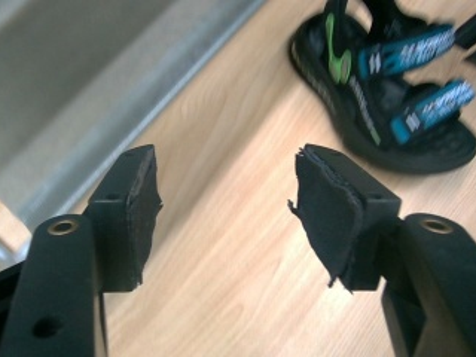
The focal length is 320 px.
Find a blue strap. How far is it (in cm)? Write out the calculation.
Pixel: (433, 109)
Endpoints: (393, 133), (471, 87)
Size in the image = sqrt((471 - 393)**2 + (133 - 87)**2) = 91 px
True size ~ 6.6 cm
Depth = focal length * true size / size in the image = 320 * 6.6 / 91 = 23.2 cm
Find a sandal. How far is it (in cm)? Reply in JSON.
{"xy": [397, 125], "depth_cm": 24.5}
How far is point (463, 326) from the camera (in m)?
0.05
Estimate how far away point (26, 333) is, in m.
0.05
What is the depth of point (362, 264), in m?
0.08
